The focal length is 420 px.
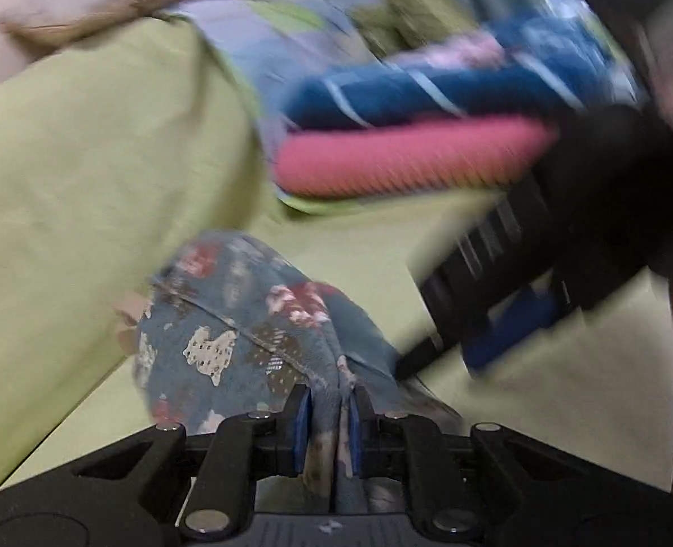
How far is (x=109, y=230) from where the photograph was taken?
0.496 m

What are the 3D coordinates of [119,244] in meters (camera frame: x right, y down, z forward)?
(-0.284, -0.042, 0.505)

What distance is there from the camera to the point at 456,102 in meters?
0.498

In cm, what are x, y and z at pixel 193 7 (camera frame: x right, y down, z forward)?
(-24.6, -46.8, 60.4)

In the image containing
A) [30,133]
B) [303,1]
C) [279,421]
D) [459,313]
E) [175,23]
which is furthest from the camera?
[303,1]

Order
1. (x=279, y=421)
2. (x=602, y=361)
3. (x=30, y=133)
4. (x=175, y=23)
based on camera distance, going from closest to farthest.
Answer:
(x=279, y=421) < (x=602, y=361) < (x=30, y=133) < (x=175, y=23)

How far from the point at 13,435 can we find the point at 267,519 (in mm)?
527

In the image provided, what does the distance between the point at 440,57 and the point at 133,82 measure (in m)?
0.492

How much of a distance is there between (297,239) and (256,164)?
17.4 cm

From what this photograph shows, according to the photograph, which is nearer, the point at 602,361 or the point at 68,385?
the point at 602,361

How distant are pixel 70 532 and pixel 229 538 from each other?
0.026 m

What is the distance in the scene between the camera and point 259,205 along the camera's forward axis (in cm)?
72.7

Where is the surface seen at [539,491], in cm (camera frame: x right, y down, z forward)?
(3.6, 3.8, 6.1)

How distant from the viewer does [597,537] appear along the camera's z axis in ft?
0.153

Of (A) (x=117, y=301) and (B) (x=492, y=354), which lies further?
(A) (x=117, y=301)

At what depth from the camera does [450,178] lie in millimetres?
541

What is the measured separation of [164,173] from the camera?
559mm

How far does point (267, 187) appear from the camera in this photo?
2.387 ft

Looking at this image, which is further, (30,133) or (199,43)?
(199,43)

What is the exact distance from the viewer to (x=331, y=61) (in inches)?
31.96

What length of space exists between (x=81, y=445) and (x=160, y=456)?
1.372 ft

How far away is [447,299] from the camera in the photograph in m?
0.137

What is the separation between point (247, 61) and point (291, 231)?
0.312 meters
